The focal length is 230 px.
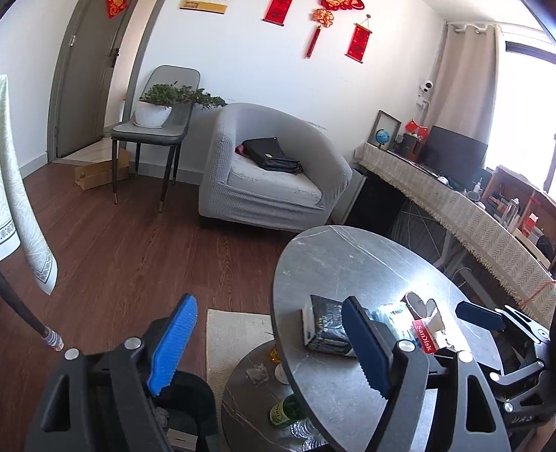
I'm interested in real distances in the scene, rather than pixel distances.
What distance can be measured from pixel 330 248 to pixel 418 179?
1.095m

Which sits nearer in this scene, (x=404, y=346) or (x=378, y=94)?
(x=404, y=346)

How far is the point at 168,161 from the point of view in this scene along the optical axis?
107.6cm

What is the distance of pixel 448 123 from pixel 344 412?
1994mm

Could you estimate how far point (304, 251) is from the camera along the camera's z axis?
32.2 cm

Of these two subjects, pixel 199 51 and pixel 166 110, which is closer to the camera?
pixel 166 110

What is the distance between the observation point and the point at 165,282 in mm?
796

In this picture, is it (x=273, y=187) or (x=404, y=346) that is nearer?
(x=404, y=346)

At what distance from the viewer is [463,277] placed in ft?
3.129

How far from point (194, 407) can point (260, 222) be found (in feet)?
2.925

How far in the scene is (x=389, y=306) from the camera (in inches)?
9.56

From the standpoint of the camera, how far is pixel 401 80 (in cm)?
139.5

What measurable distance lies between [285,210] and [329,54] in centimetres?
118.9

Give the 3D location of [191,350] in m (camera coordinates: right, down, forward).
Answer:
(-0.267, 0.386, 0.605)

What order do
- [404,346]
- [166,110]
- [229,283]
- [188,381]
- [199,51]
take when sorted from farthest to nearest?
1. [199,51]
2. [166,110]
3. [229,283]
4. [188,381]
5. [404,346]

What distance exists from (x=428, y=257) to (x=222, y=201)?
1418 millimetres

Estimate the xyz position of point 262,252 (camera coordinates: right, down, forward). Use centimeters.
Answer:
(-8.2, 13.6, 118.5)

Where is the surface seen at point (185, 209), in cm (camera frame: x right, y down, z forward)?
(-54.6, -10.3, 128.4)

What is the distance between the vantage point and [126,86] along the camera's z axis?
1973mm

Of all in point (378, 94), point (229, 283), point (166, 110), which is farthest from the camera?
point (378, 94)

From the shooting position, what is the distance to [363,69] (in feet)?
4.406

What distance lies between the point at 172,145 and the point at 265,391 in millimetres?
1114

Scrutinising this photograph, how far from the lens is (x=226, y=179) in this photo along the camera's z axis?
3.291 ft
